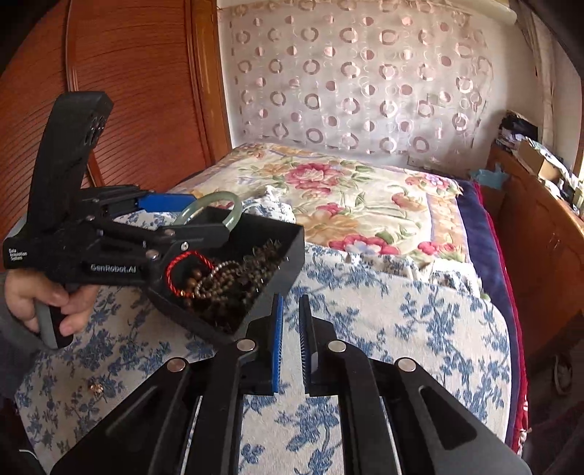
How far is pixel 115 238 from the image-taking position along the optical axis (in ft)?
0.317

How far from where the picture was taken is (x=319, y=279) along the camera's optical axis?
23.7 cm

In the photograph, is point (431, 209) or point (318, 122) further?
point (318, 122)

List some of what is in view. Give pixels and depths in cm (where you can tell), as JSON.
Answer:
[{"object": "small gold trinket", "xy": [96, 388]}, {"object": "blue-flowered cloth", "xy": [420, 329], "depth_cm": 17.9}, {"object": "wooden headboard", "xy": [146, 91], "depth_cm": 69.1}, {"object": "box", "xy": [288, 256], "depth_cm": 19.5}, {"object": "bangle", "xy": [234, 210]}]

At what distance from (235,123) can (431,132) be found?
1.840 meters

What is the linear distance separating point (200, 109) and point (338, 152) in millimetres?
1248

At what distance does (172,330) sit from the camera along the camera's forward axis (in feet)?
0.640

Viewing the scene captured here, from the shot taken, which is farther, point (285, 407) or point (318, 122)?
point (318, 122)

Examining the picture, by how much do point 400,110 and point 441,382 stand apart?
189.0 centimetres

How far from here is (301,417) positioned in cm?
13.5

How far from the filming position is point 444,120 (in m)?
1.255

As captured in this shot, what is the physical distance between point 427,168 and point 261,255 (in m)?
1.917

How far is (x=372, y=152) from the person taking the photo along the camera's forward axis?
1738 mm

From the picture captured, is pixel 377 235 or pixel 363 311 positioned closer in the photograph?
pixel 363 311

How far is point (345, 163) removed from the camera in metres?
1.129

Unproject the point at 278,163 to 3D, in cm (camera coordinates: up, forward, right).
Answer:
(45.4, 117.7, -6.6)

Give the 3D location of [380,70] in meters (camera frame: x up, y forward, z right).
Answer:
(1.356, 1.234, 0.689)

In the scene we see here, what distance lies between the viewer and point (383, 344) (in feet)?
0.574
